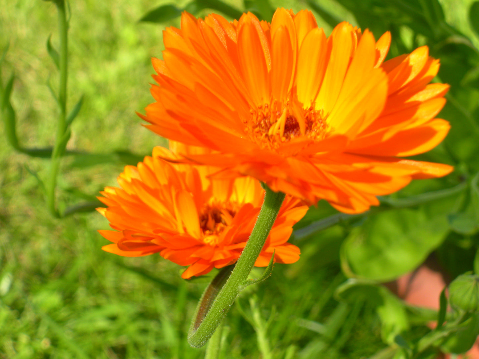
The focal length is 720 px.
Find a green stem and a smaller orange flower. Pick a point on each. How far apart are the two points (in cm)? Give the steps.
Green stem: at (238, 273), depth ~ 15.2 cm
Smaller orange flower: at (191, 215), depth ~ 16.9 cm
Difference in the image plane ~ 1.6 cm
Depth difference = 16.9 - 15.2 = 1.7 cm
Straight-line distance = sqrt(difference in the image plane**2 + depth difference**2) = sqrt(1.6**2 + 1.7**2) = 2.3 cm
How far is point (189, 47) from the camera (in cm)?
16.5
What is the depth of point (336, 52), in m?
0.174
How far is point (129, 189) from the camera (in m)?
0.178
